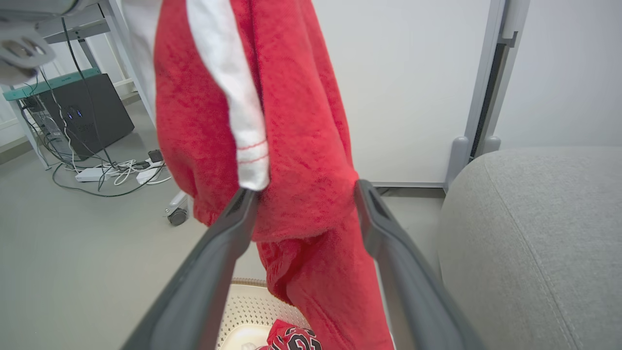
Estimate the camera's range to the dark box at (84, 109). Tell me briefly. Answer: 56.0 inches from the camera.
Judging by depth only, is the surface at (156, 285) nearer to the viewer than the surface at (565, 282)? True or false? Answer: False
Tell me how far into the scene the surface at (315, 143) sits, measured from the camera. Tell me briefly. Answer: 3.8 inches, roughly.
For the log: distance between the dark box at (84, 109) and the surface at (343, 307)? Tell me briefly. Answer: 77.1 inches
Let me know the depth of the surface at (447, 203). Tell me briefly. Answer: Maybe 18.6 inches.
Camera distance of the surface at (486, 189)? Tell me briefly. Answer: Looks like 13.8 inches.
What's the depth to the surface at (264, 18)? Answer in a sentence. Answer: The depth is 3.4 inches.
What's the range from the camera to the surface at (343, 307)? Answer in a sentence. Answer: It's 6.4 inches away.
